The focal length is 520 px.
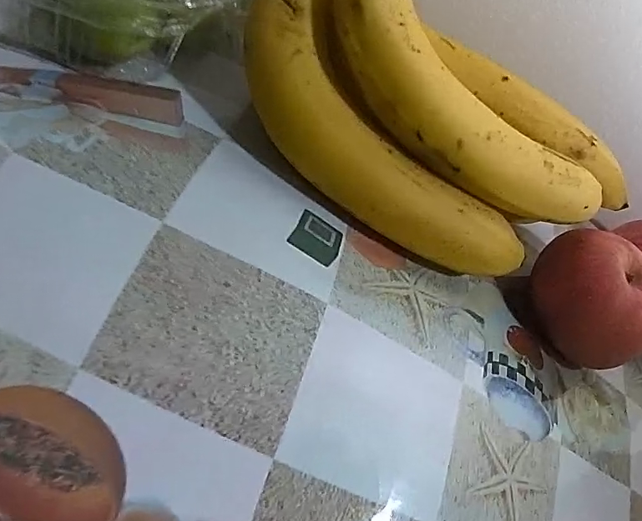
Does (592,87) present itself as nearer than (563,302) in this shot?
No

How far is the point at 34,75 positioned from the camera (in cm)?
19.7

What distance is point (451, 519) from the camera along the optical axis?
169 millimetres

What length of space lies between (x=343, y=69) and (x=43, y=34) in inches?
5.79

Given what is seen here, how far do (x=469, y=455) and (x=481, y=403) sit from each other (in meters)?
0.025

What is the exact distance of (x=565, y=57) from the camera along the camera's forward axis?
0.283m

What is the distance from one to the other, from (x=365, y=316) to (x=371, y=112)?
0.088 m

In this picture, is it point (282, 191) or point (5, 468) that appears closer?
point (5, 468)

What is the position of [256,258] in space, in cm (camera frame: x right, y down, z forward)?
(-2.4, -0.1, 19.1)

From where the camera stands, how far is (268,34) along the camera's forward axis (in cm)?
20.6

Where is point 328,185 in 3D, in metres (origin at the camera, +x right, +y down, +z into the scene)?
(0.003, -0.032, 0.216)

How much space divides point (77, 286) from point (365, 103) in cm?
13.6

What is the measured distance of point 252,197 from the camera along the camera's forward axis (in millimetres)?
208

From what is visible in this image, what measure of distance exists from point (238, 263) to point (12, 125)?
111 millimetres

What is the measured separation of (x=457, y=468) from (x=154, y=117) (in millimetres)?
193

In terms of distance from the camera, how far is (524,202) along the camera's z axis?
0.709ft

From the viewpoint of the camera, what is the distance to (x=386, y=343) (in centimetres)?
19.7

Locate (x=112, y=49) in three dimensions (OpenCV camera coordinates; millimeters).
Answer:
(-90, -101, 206)

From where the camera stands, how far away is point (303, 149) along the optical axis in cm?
21.1

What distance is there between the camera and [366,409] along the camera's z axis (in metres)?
0.177

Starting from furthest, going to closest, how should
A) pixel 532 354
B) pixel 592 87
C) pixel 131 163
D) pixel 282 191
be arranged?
pixel 592 87
pixel 532 354
pixel 282 191
pixel 131 163

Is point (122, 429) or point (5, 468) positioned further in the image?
point (122, 429)

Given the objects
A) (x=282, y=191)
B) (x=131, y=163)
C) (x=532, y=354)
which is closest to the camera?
(x=131, y=163)
